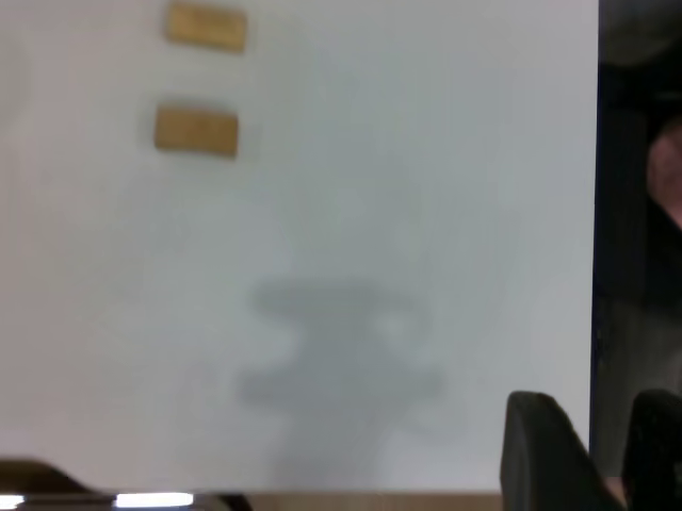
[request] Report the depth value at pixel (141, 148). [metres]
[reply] Around 0.520 m.
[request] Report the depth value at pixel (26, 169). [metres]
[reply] Around 0.505 m.
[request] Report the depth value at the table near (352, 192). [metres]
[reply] Around 0.544 m.
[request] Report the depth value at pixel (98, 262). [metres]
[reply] Around 0.507 m.
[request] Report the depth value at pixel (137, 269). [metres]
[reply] Around 0.511 m.
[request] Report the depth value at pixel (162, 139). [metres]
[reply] Around 0.498 m.
